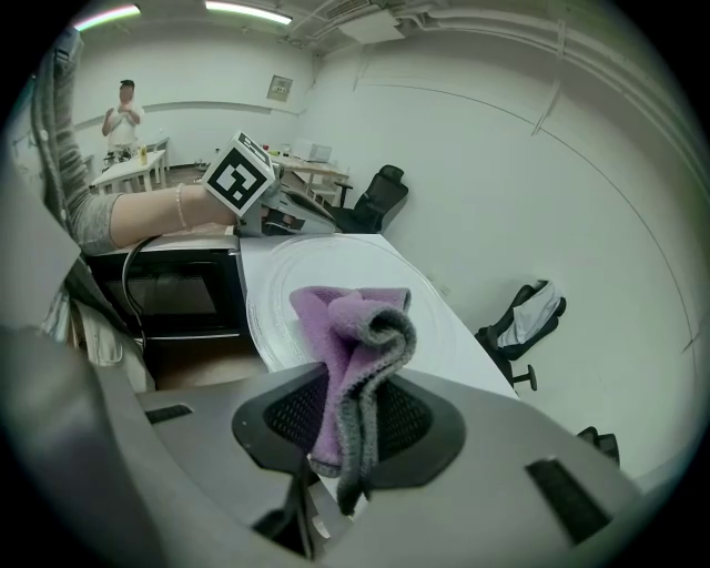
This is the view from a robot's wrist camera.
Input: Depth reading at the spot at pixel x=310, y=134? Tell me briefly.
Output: I'd say 9.6 ft.
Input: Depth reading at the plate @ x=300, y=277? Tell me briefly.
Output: I'd say 0.6 ft.
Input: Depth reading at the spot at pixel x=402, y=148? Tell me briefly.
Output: I'd say 5.4 ft.
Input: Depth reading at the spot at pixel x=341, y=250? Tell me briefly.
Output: I'd say 0.8 ft.
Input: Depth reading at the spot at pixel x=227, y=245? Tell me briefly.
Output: I'd say 0.6 ft.
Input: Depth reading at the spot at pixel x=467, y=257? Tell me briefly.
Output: I'd say 4.8 ft.
